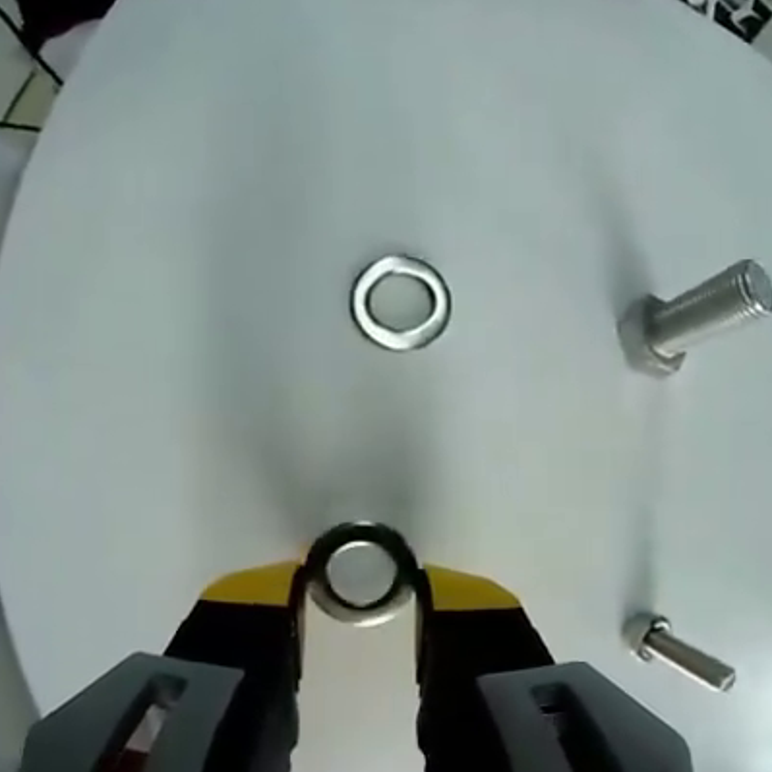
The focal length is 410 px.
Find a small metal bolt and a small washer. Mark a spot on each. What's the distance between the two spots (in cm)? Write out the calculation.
Small metal bolt: at (660, 329), depth: about 11.3 cm
Small washer: at (393, 266), depth: about 13.8 cm
Offset across the image: about 9.7 cm
Depth offset = 13.8 - 11.3 = 2.5 cm
Straight-line distance = sqrt(offset across the image^2 + depth offset^2) = sqrt(9.7^2 + 2.5^2) = 10.0 cm
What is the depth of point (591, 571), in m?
0.120
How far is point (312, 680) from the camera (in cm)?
11.9
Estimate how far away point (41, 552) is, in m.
0.130
